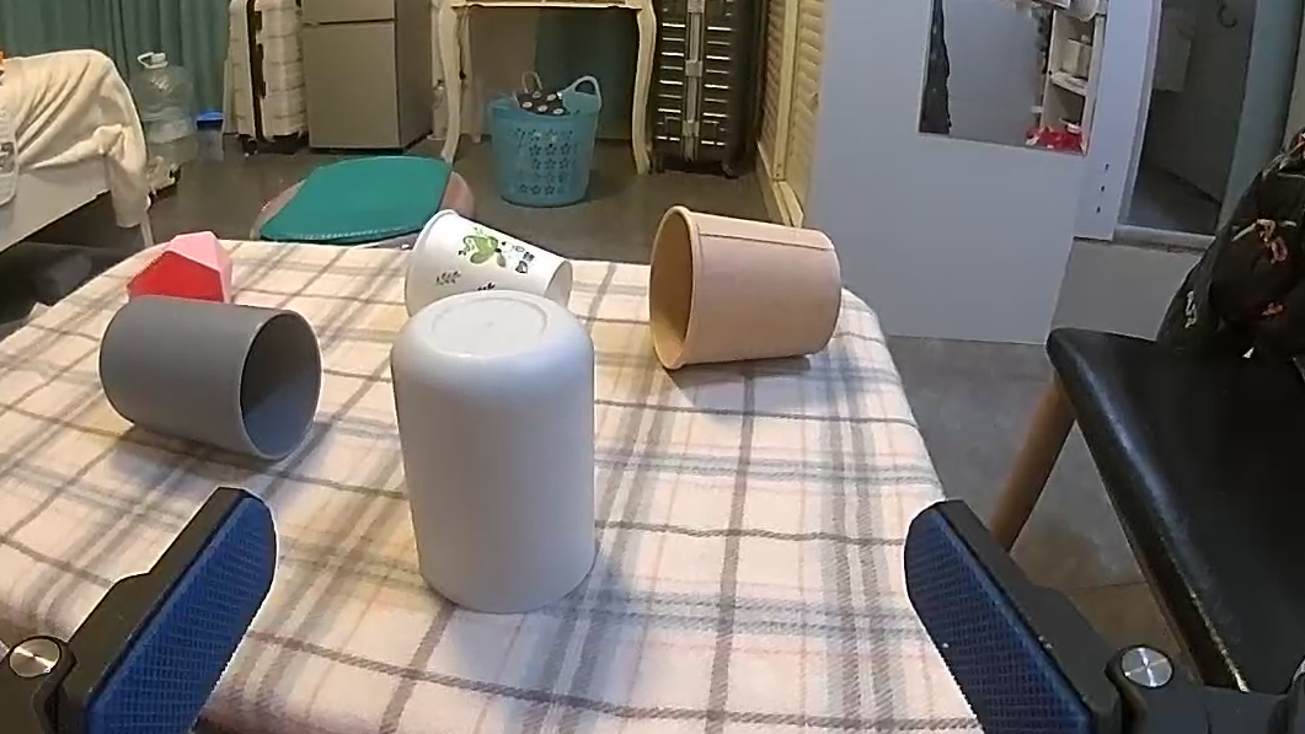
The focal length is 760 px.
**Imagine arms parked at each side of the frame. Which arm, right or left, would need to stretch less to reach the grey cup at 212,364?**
left

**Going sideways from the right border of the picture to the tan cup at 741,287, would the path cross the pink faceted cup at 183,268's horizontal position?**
no

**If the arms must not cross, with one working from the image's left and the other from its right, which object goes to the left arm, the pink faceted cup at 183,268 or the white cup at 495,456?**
the pink faceted cup

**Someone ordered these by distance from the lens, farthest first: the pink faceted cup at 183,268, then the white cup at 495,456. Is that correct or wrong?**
correct

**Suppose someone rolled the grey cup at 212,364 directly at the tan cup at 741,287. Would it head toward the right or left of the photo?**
right

